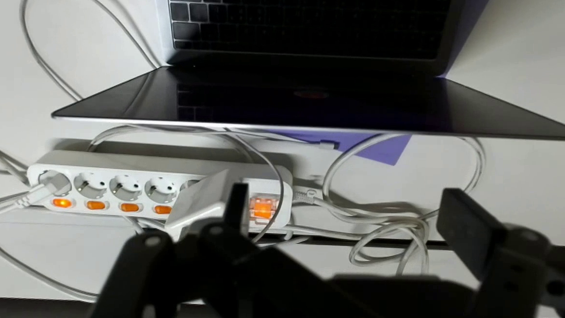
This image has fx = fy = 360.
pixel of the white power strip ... 161,169
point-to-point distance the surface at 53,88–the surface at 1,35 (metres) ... 0.070
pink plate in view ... N
